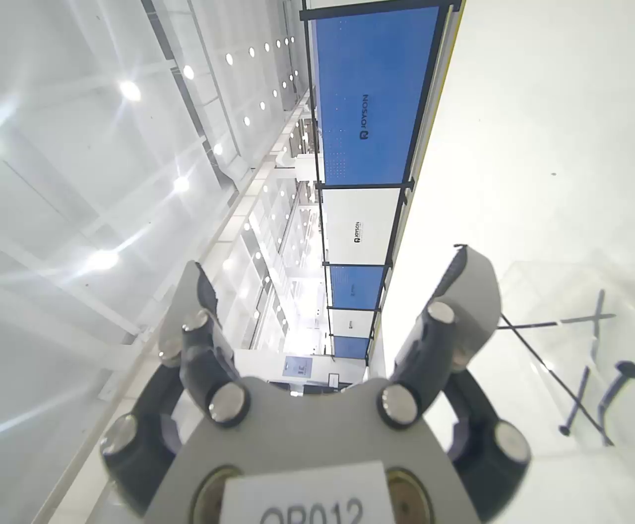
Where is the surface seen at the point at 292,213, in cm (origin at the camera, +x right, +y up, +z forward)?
(-107.4, 152.6, 888.9)

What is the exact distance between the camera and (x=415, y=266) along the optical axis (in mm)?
490

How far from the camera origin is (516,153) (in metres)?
0.198

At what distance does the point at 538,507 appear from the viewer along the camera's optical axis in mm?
168

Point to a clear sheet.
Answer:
(556, 279)

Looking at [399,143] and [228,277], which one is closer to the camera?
[399,143]

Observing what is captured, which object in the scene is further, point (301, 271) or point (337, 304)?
point (301, 271)

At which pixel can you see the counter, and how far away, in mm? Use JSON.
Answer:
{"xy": [521, 123], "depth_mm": 194}

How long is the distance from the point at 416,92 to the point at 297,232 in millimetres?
6985

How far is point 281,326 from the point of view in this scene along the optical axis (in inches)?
322.61

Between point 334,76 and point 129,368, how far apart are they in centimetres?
658.4

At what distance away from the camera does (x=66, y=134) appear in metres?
3.575

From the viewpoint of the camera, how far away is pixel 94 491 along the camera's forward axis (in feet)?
11.362

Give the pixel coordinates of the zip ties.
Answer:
[550, 371]

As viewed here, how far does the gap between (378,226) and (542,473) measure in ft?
9.800

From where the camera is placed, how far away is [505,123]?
8.36 inches

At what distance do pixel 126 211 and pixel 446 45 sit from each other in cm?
597.1

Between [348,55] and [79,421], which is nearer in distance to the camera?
[348,55]

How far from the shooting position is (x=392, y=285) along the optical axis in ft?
2.402

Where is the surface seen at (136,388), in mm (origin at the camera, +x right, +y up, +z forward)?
(-4095, -3020, 4889)
